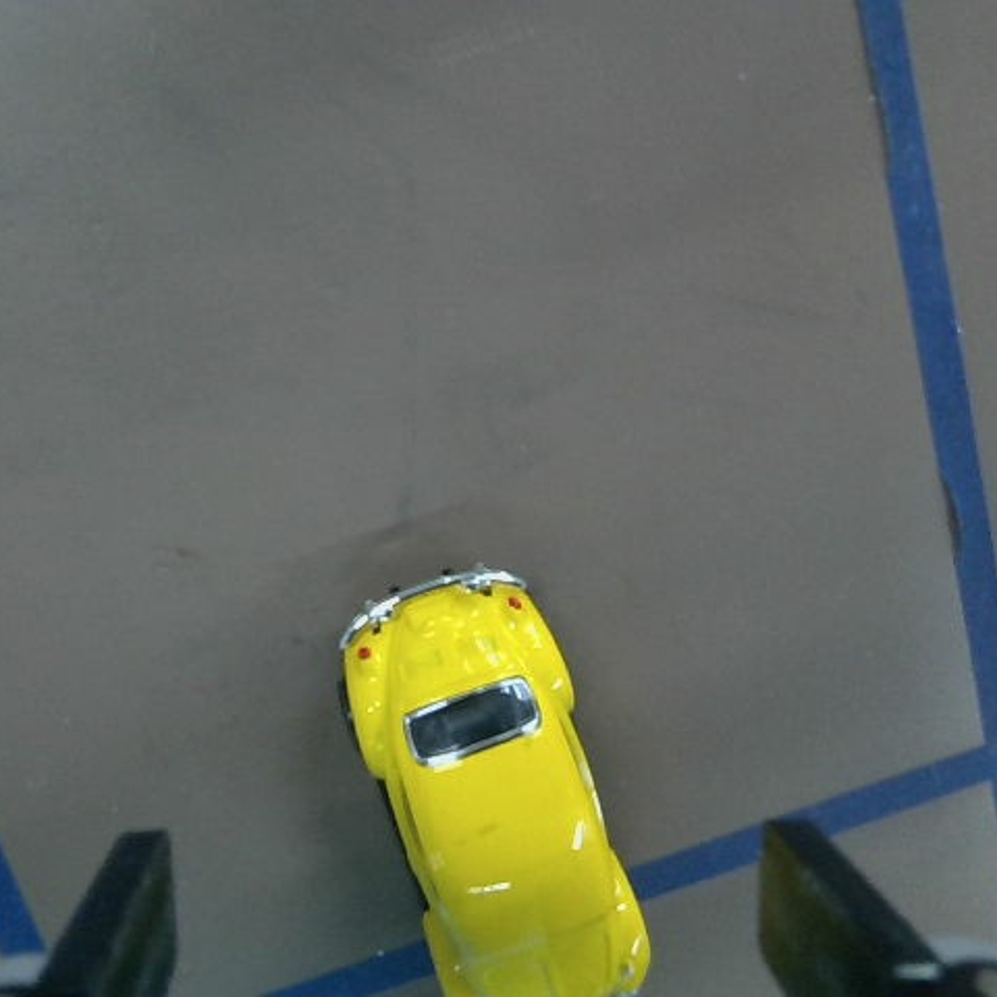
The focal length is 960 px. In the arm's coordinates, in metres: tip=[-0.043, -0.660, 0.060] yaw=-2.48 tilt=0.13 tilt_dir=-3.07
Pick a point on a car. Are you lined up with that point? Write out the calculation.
Car: pixel (455, 690)
Going straight down, the gripper lands at: (436, 779)
Offset right in the image ~ 0.004 m
Offset up in the image ~ 0.016 m
Image right, in the arm's axes = (cos(yaw), sin(yaw)) = (cos(-2.48), sin(-2.48)) = (-0.789, -0.614)
Image up, in the arm's axes = (-sin(yaw), cos(yaw)) = (0.614, -0.789)
Move = offset right * image right + offset up * image up = 0.004 * (-0.789, -0.614) + 0.016 * (0.614, -0.789) = (0.007, -0.015) m
Target = tip + move = (-0.043, -0.660) + (0.007, -0.015) = (-0.036, -0.675) m
Distance to move = sqrt(0.007**2 + (-0.015)**2) = 0.017 m
Lined up (within 0.02 m)? 0.017 < 0.02, so yes
